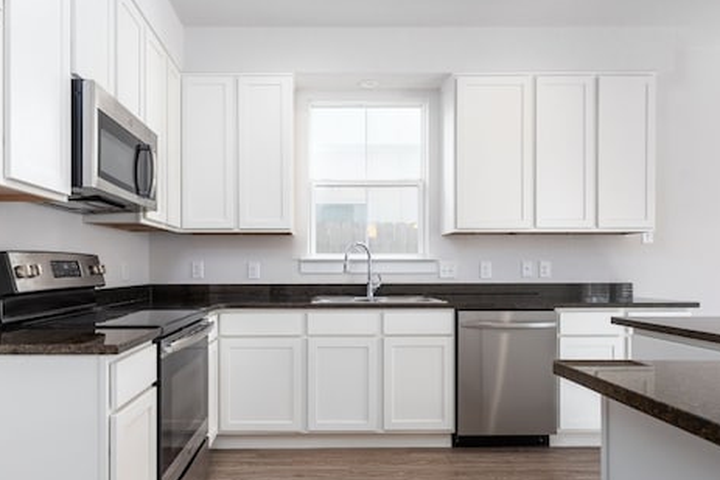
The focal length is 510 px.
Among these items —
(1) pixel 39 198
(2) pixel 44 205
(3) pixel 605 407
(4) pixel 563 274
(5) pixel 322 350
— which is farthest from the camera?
(4) pixel 563 274

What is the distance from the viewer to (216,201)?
11.2 feet

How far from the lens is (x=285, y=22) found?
350cm

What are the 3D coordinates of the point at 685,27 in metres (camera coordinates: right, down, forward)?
(2.21, -1.44, 3.70)

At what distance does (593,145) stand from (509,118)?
0.59 metres

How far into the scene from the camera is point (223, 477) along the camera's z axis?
2671mm

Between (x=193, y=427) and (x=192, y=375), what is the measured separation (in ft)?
0.81

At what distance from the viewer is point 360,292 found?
12.2ft

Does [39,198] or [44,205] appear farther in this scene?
[44,205]

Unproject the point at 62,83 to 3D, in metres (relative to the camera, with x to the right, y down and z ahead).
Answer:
(-1.02, -0.54, 1.77)

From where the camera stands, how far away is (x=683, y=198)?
3.91 m

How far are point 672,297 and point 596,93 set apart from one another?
161cm

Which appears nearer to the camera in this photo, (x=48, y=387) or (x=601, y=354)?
(x=48, y=387)

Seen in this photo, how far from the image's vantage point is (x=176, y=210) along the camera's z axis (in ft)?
10.8

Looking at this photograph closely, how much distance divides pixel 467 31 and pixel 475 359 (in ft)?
7.24

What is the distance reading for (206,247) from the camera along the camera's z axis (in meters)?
3.70

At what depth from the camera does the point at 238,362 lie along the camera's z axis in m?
3.09

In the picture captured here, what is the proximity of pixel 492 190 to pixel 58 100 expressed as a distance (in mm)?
2600

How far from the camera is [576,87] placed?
356 centimetres

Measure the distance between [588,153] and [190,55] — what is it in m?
2.75

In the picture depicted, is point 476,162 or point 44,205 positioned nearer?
point 44,205

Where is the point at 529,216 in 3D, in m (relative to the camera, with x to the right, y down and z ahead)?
(1.13, -0.15, 3.50)

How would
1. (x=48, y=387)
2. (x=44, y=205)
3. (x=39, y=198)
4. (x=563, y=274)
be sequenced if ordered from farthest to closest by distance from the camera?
(x=563, y=274) → (x=44, y=205) → (x=39, y=198) → (x=48, y=387)
